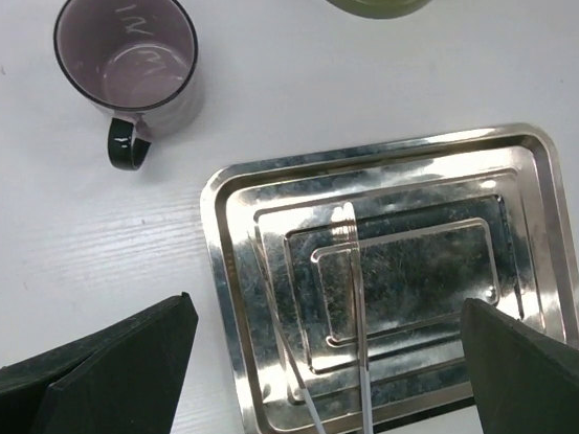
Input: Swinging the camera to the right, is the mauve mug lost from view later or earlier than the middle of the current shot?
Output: earlier
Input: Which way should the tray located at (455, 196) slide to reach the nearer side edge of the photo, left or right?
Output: right
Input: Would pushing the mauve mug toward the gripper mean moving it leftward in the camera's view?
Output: no
